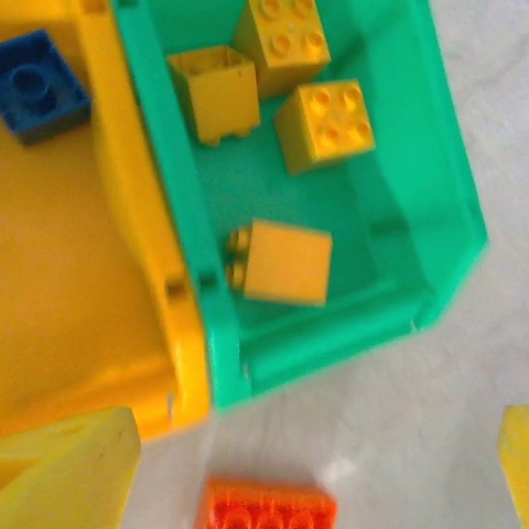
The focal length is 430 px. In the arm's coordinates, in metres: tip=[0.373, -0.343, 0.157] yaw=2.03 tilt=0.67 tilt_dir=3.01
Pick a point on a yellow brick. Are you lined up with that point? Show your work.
Yellow brick: pixel (214, 77)
Going straight down, the gripper lands at: (235, 377)
Gap right in the image ≈ -0.007 m
Gap up in the image ≈ 0.124 m
Image right, in the arm's axes = (cos(yaw), sin(yaw)) = (cos(2.03), sin(2.03)) = (-0.443, 0.896)
Image up, in the arm's axes = (-sin(yaw), cos(yaw)) = (-0.896, -0.443)
Move = gap right * image right + gap up * image up = -0.007 * (-0.443, 0.896) + 0.124 * (-0.896, -0.443) = (-0.108, -0.061) m
Goal = tip + move = (0.373, -0.343) + (-0.108, -0.061) = (0.265, -0.404) m
Length of the move = sqrt((-0.108)^2 + (-0.061)^2) = 0.124 m
Lined up (within 0.02 m)? 0.124 >= 0.02, so no
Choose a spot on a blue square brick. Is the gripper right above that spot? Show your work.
Blue square brick: pixel (28, 82)
Going straight down, the gripper lands at: (235, 377)
Gap right in the image ≈ -0.076 m
Gap up in the image ≈ 0.115 m
Image right, in the arm's axes = (cos(yaw), sin(yaw)) = (cos(2.03), sin(2.03)) = (-0.443, 0.896)
Image up, in the arm's axes = (-sin(yaw), cos(yaw)) = (-0.896, -0.443)
Move = gap right * image right + gap up * image up = -0.076 * (-0.443, 0.896) + 0.115 * (-0.896, -0.443) = (-0.069, -0.119) m
Goal = tip + move = (0.373, -0.343) + (-0.069, -0.119) = (0.304, -0.462) m
Length of the move = sqrt((-0.069)^2 + (-0.119)^2) = 0.138 m
Lined up (within 0.02 m)? 0.138 >= 0.02, so no
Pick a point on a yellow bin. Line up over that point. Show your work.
Yellow bin: pixel (84, 324)
Going straight down, the gripper lands at: (235, 377)
Gap right in the image ≈ -0.054 m
Gap up in the image ≈ 0.019 m
Image right, in the arm's axes = (cos(yaw), sin(yaw)) = (cos(2.03), sin(2.03)) = (-0.443, 0.896)
Image up, in the arm's axes = (-sin(yaw), cos(yaw)) = (-0.896, -0.443)
Move = gap right * image right + gap up * image up = -0.054 * (-0.443, 0.896) + 0.019 * (-0.896, -0.443) = (0.007, -0.057) m
Goal = tip + move = (0.373, -0.343) + (0.007, -0.057) = (0.380, -0.400) m
Length of the move = sqrt(0.007^2 + (-0.057)^2) = 0.057 m
Already lined up (within 0.02 m)? 0.057 >= 0.02, so no
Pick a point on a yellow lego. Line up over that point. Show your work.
Yellow lego: pixel (280, 35)
Going straight down, the gripper lands at: (235, 377)
Gap right in the image ≈ 0.019 m
Gap up in the image ≈ 0.141 m
Image right, in the arm's axes = (cos(yaw), sin(yaw)) = (cos(2.03), sin(2.03)) = (-0.443, 0.896)
Image up, in the arm's axes = (-sin(yaw), cos(yaw)) = (-0.896, -0.443)
Move = gap right * image right + gap up * image up = 0.019 * (-0.443, 0.896) + 0.141 * (-0.896, -0.443) = (-0.135, -0.045) m
Goal = tip + move = (0.373, -0.343) + (-0.135, -0.045) = (0.238, -0.388) m
Length of the move = sqrt((-0.135)^2 + (-0.045)^2) = 0.142 m
Already lined up (within 0.02 m)? 0.142 >= 0.02, so no
